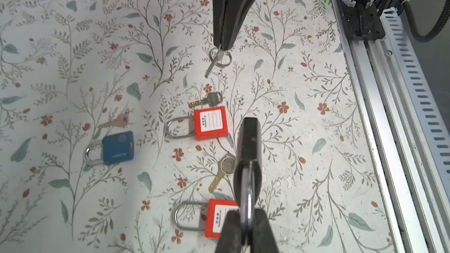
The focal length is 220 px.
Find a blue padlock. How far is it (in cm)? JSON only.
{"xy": [116, 143], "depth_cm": 29.8}
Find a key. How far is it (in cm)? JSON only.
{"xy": [213, 99], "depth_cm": 34.4}
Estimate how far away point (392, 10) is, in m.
0.45
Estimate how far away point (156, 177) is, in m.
0.29
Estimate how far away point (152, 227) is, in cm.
27.0
